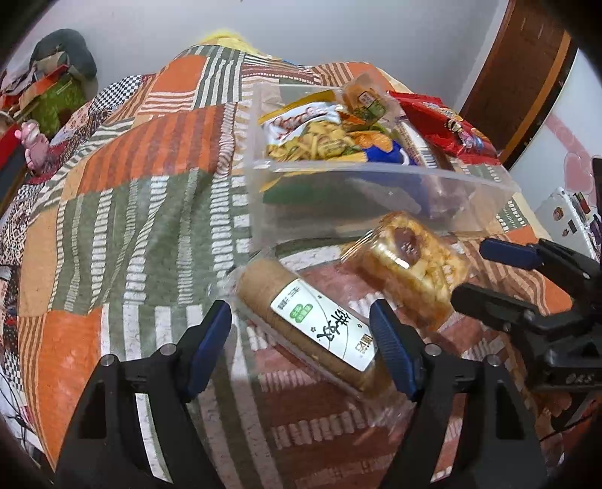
Point to a brown cookie roll. (309, 320)
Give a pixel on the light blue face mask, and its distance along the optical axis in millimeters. light blue face mask not visible
Camera distance of the patchwork quilt at pixel (132, 211)? Answer in millimeters. No need to be exact. Digits only. 167
Give me the depth of the wrapped pastry at pixel (410, 263). Answer in millimeters. No need to be exact. Digits only. 132
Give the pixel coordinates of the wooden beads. no wooden beads in this image
Estimate the distance that separates the spot at (188, 285) and the spot at (110, 279). Answer in millimeters. No need to be exact. Digits only. 73
